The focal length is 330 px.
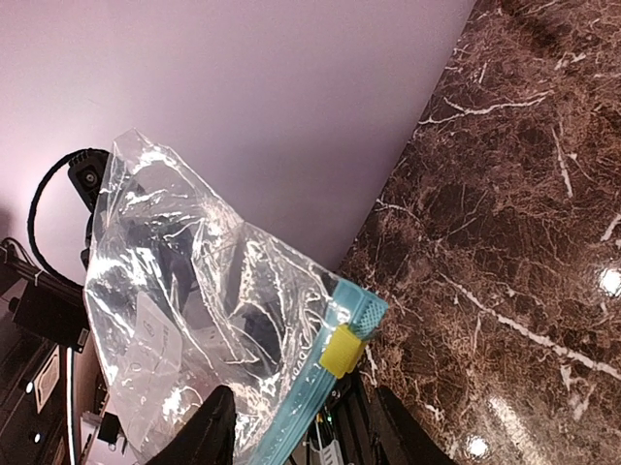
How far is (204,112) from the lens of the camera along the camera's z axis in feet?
1.795

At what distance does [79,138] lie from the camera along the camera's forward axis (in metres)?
0.530

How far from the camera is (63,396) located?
391.3 cm

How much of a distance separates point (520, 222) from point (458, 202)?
0.350ft

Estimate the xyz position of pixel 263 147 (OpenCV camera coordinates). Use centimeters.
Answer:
(-6.8, -15.4, 58.2)

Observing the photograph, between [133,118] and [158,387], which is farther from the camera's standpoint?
[133,118]

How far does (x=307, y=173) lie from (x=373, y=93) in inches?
7.66

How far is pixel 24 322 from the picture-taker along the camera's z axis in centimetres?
65.2

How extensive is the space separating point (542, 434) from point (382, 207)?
17.37 inches

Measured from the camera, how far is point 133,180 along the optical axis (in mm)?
164

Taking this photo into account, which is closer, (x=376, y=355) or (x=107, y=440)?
(x=376, y=355)

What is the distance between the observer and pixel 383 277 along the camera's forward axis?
473 millimetres

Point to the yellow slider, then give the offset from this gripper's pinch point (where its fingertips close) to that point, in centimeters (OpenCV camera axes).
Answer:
(339, 351), offset (1.2, -1.4, 0.9)

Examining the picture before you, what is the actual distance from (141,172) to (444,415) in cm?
31.8

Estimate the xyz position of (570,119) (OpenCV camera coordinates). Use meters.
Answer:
(0.261, -0.110, 0.237)

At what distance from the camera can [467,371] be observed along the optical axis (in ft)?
0.867

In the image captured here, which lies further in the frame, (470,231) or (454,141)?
(454,141)

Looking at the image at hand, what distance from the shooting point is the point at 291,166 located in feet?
1.965
